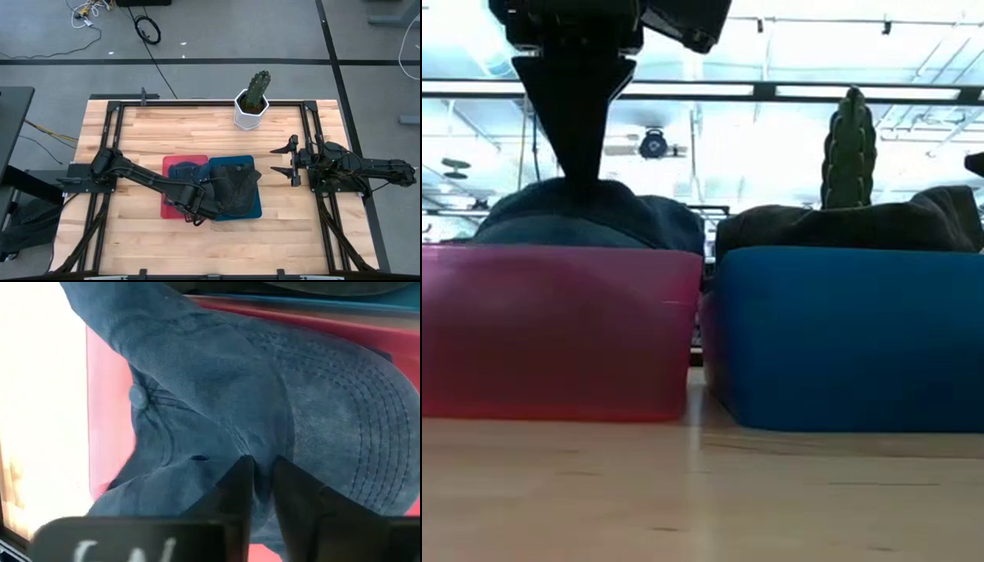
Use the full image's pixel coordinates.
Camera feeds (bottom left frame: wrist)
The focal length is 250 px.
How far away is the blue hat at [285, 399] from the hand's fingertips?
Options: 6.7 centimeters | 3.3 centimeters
3.3 centimeters
